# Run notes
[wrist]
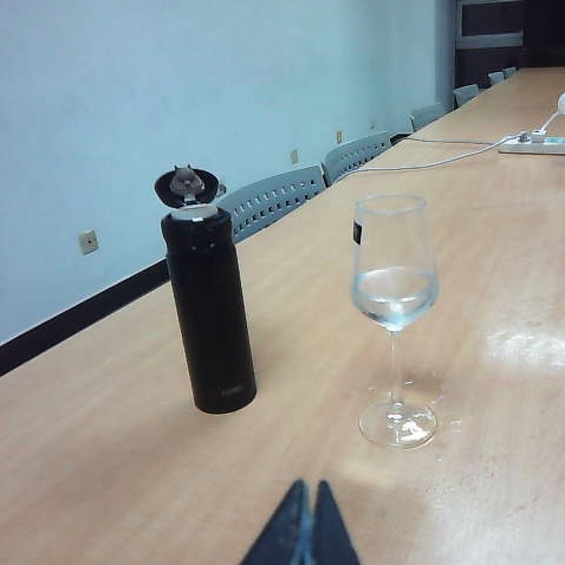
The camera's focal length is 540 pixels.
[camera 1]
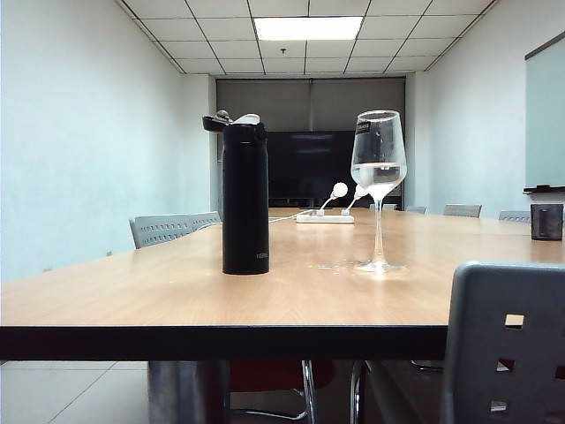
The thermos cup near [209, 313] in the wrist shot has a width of 2.5 inches.
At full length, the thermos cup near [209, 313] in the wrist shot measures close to 10.1 inches.
